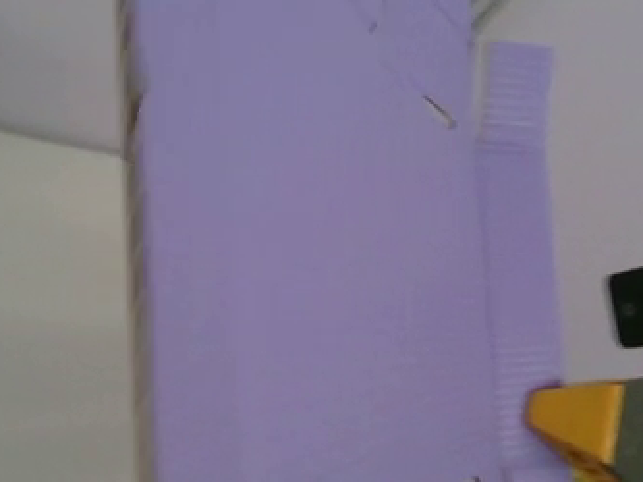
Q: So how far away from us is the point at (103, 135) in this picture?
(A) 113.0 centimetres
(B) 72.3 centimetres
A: (B)
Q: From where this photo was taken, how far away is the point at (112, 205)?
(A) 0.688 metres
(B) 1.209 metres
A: (A)
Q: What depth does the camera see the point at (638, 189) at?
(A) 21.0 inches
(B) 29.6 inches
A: (B)
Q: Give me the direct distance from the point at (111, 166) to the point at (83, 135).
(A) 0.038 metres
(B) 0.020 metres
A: (A)
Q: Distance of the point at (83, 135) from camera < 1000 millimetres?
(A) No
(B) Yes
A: (B)
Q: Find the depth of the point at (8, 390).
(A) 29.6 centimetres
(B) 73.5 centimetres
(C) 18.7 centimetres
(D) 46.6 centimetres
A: (D)
